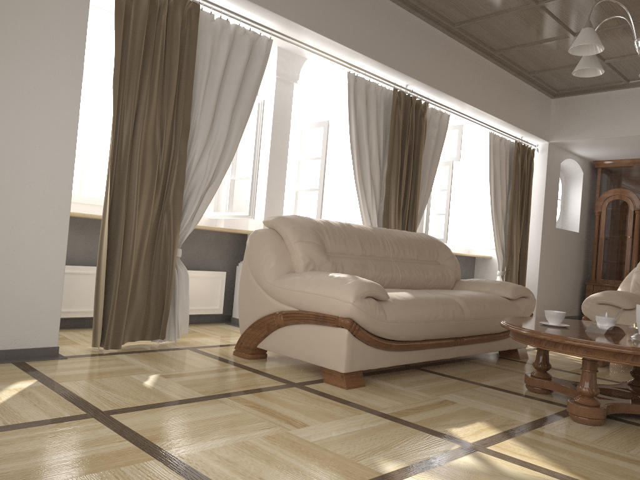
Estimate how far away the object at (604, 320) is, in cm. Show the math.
Edge pixels: (585, 330), (622, 308)
Real size ≈ 21.7 cm
Size in the image = √((622 − 585)² + (330 − 308)²) = 43 px
Focal length ≈ 550 px
Depth = focal length × real size / size in the image = 550 × 21.7 / 43 = 277.6 cm
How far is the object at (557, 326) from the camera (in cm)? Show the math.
Edge pixels: (539, 323), (569, 326)
Real size ≈ 15.5 cm
Size in the image = √((569 − 539)² + (326 − 323)²) = 30 px
Depth = focal length × real size / size in the image = 550 × 15.5 / 30 = 284.2 cm
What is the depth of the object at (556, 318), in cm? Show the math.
Edge pixels: (544, 313), (565, 313)
Real size ≈ 11.1 cm
Size in the image = 565 − 544 = 21 px
Depth = focal length × real size / size in the image = 550 × 11.1 / 21 = 290.7 cm
